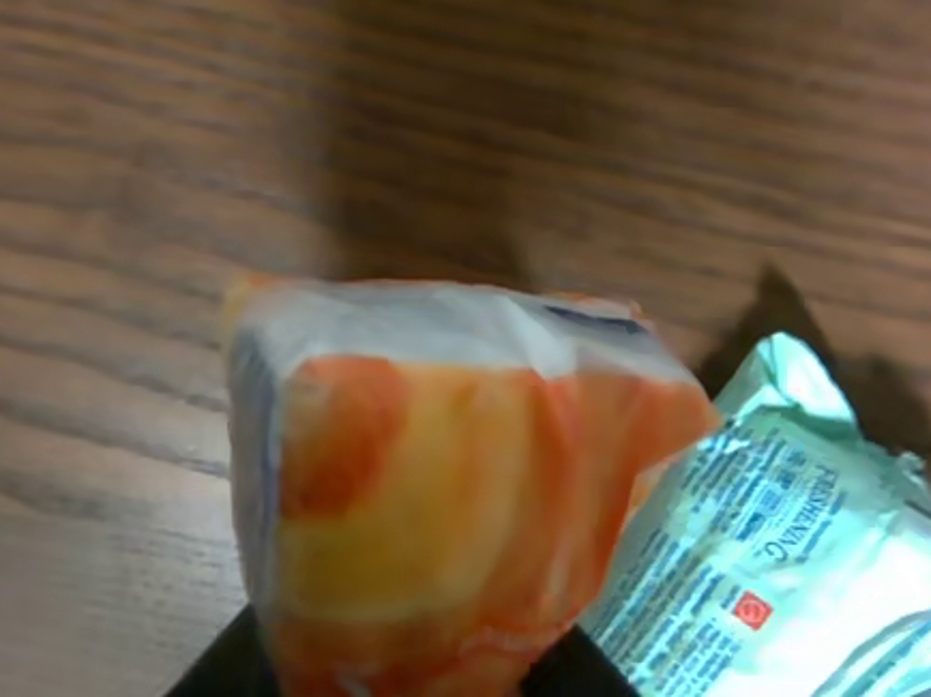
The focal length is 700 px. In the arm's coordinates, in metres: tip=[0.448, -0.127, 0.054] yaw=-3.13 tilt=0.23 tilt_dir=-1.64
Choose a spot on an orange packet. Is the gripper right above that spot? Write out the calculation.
Orange packet: pixel (432, 515)
Where the gripper would land: (384, 455)
Error right in the picture: about 0.004 m
Error up in the picture: about 0.026 m, ignoring height (the point only appears below the landing spot because of the viewpoint)
Picture right, in the arm's axes = (cos(yaw), sin(yaw)) = (cos(-3.13), sin(-3.13)) = (-1.000, -0.012)
Picture up, in the arm's axes = (-sin(yaw), cos(yaw)) = (0.012, -1.000)
Move = error right * picture right + error up * picture up = 0.004 * (-1.000, -0.012) + 0.026 * (0.012, -1.000) = (-0.004, -0.026) m
New position = tip + move = (0.448, -0.127) + (-0.004, -0.026) = (0.444, -0.153) m
Length of the move = sqrt((-0.004)^2 + (-0.026)^2) = 0.026 m
Lined up (within 0.02 m)? 0.026 >= 0.02, so no
